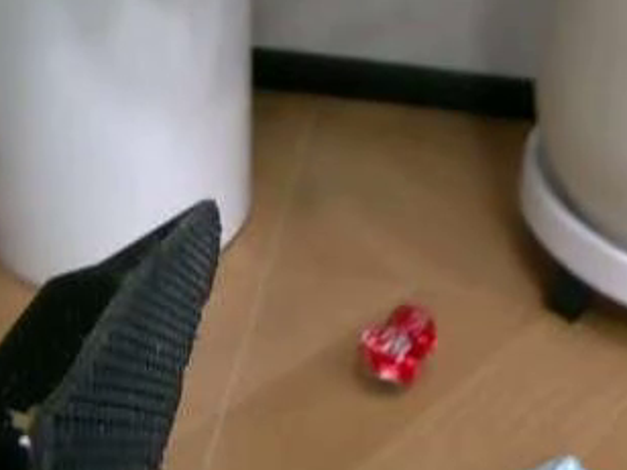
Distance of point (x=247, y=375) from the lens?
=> It's 0.781 metres away.
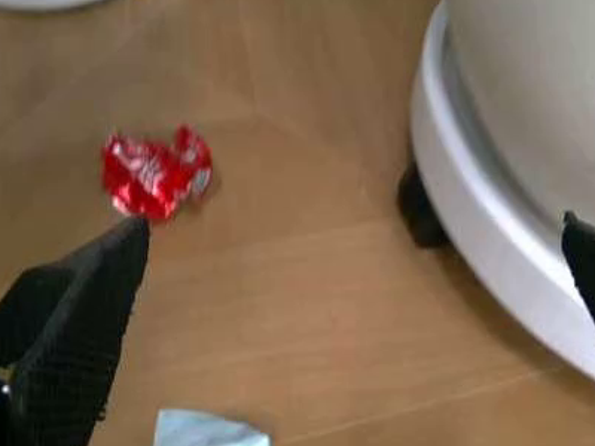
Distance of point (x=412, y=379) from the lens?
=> It's 0.384 metres away.
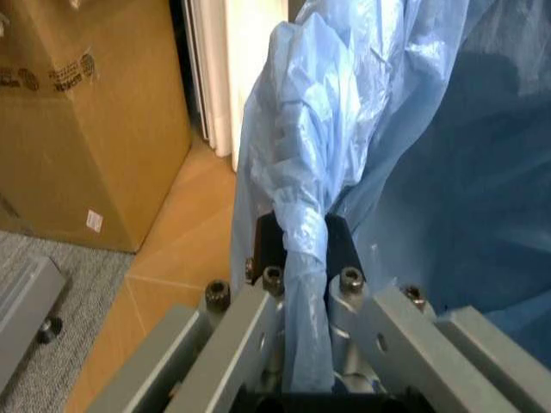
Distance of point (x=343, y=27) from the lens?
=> It's 0.116 metres away.
